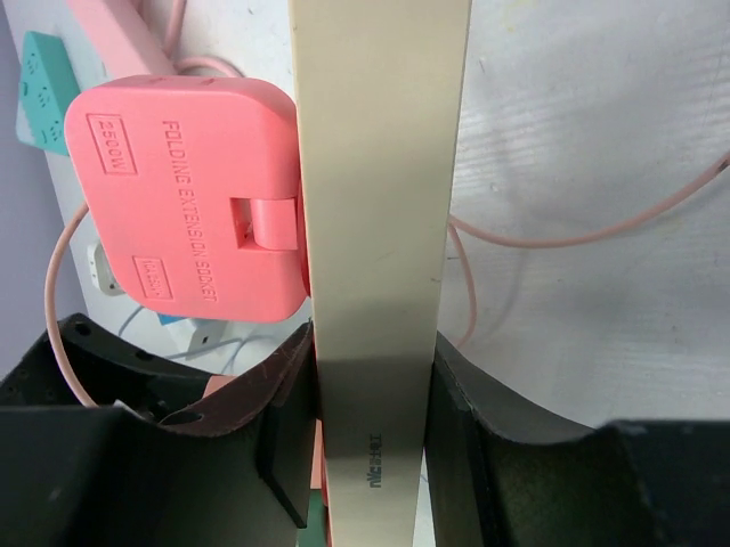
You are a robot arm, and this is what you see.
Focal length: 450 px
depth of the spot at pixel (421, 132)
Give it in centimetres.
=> 9cm.
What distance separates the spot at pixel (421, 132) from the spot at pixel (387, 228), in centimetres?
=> 2cm.
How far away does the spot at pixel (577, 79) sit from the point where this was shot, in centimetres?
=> 17cm.
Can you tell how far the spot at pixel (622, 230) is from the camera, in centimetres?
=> 17cm.
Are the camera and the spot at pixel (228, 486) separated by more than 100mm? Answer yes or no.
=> No.
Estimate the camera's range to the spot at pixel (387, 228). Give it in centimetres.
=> 10cm.
